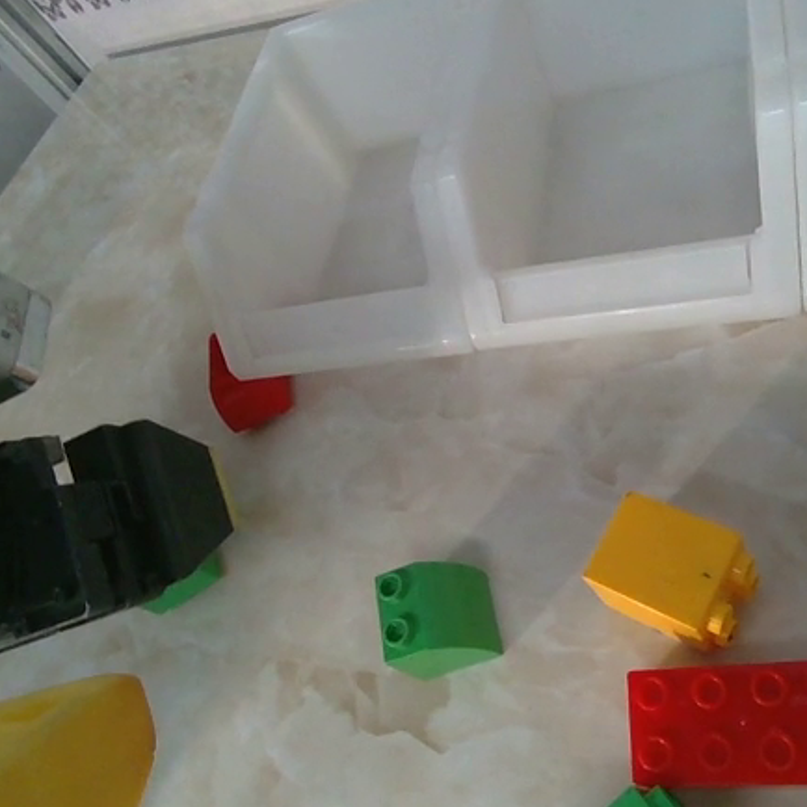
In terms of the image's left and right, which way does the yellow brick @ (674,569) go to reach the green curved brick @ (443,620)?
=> left
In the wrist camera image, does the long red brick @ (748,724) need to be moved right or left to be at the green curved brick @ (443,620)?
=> left
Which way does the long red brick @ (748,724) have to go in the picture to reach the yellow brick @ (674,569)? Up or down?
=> up
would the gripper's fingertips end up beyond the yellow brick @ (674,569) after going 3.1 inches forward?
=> no
